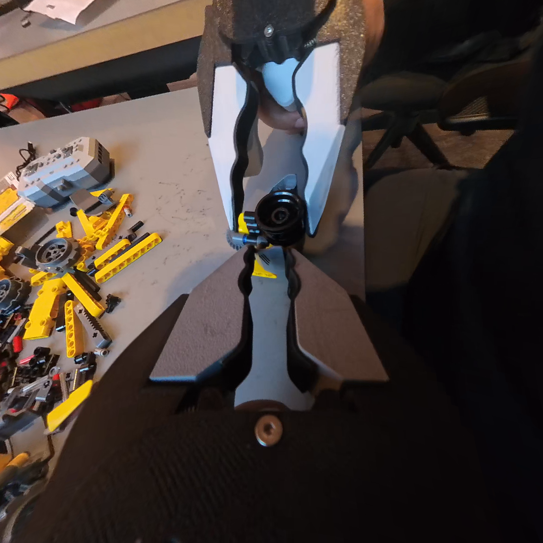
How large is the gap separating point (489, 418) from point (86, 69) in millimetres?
614

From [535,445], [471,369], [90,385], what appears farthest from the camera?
[90,385]

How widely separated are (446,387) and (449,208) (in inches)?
7.93

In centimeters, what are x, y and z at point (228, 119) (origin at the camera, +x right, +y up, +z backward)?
(-2.8, 9.8, -14.7)

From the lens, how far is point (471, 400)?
0.450 ft

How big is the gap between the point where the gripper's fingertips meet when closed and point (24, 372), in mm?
230

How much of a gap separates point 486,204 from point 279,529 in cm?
20.4

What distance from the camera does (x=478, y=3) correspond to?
7.31 inches

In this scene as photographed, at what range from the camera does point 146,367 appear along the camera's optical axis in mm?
67

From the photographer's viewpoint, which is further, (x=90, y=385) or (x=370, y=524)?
(x=90, y=385)

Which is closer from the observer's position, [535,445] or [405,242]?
[535,445]

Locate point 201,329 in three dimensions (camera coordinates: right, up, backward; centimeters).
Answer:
(-2.4, -2.0, -7.8)

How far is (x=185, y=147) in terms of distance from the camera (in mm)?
279

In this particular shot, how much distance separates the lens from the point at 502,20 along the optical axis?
0.200 m

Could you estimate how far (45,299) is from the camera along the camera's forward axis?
21.8 centimetres

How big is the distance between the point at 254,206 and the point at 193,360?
0.171m

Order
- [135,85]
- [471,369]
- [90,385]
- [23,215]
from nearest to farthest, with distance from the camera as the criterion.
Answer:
[471,369], [90,385], [23,215], [135,85]

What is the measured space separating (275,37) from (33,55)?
0.435 metres

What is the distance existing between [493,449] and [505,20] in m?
0.337

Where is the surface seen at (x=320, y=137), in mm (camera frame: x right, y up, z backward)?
(28, 77, -132)

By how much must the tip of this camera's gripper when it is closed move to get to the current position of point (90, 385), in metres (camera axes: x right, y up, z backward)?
(-0.134, -0.100, -0.018)

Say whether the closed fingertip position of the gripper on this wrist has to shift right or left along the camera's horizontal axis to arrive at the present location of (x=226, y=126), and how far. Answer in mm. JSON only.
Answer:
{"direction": "left", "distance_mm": 29}

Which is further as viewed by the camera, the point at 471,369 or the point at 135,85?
the point at 135,85

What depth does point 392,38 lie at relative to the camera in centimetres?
19.4

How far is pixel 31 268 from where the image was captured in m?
0.228

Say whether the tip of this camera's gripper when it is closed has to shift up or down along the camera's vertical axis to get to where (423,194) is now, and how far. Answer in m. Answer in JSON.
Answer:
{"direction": "up", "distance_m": 0.080}

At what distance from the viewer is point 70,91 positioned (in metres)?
0.407
